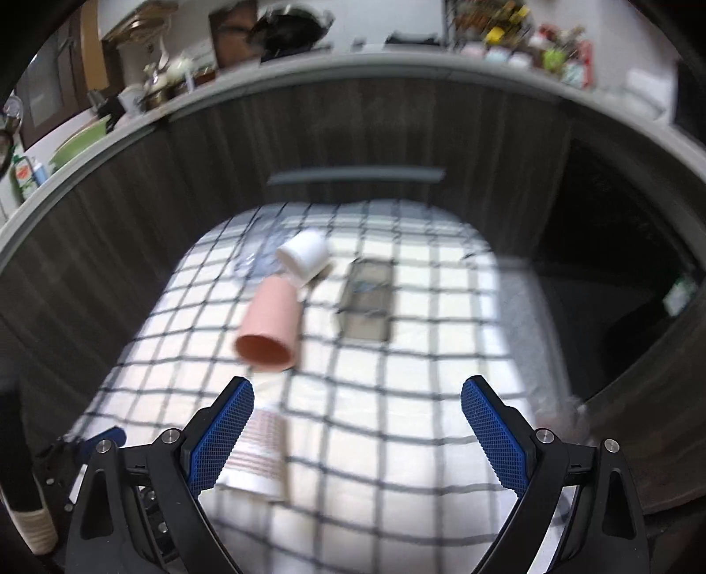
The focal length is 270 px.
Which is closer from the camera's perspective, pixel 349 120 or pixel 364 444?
pixel 364 444

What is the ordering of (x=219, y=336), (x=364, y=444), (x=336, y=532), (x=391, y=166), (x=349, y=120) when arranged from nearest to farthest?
(x=336, y=532) < (x=364, y=444) < (x=219, y=336) < (x=349, y=120) < (x=391, y=166)

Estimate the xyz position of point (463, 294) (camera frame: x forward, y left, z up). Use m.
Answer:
(0.373, -0.154, 0.014)

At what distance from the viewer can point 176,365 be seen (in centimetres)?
32.6

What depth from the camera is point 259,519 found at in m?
0.199

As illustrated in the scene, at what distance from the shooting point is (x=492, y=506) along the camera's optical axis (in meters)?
0.181

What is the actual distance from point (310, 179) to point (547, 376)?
1.044 meters

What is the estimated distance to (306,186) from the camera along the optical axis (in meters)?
0.867

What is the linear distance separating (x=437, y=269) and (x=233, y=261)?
360mm

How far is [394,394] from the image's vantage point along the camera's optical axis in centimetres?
28.9

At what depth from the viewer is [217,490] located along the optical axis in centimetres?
21.8

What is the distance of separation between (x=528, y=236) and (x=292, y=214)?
0.860 metres

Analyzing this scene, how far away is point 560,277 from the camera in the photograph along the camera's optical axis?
70.8cm

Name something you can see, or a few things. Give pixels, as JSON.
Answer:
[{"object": "patterned cup", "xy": [260, 450]}]

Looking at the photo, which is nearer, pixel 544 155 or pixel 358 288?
pixel 358 288

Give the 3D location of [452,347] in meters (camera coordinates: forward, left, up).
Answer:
(0.321, -0.119, -0.054)

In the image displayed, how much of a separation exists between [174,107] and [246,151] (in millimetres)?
346

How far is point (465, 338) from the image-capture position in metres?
0.327
